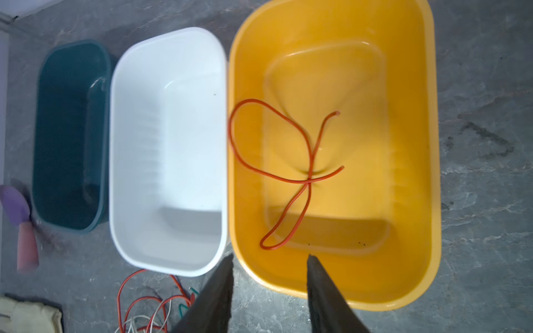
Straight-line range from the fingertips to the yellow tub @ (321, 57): 209 millimetres.
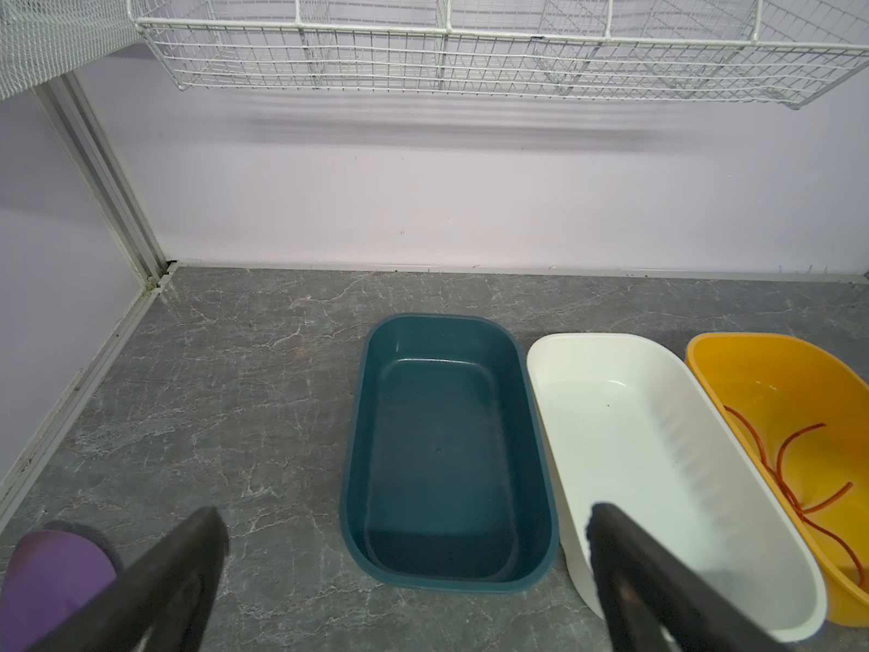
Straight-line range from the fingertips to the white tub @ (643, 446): 389 millimetres.
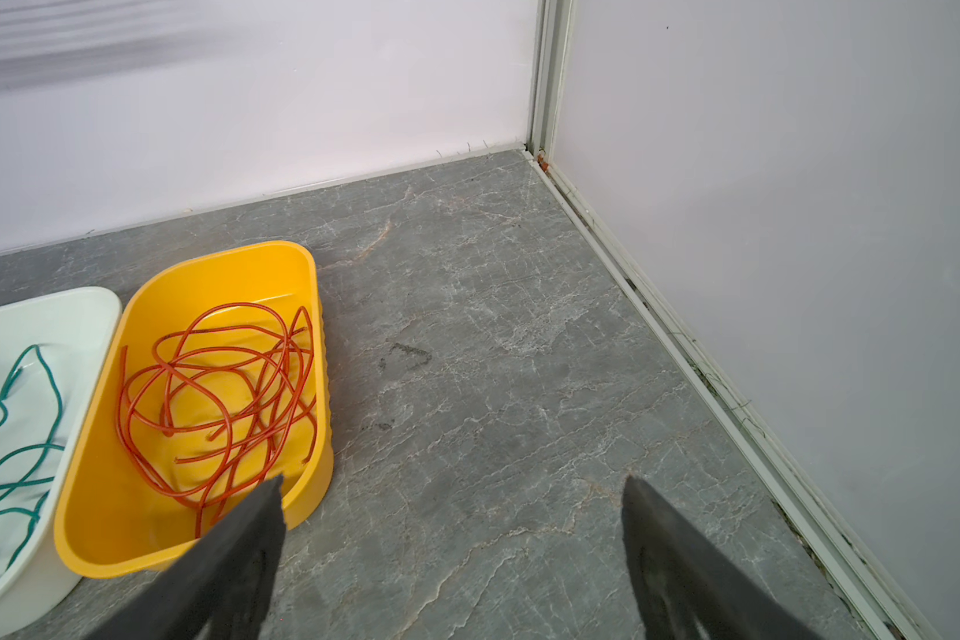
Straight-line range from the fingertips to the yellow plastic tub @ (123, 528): 295 millimetres.
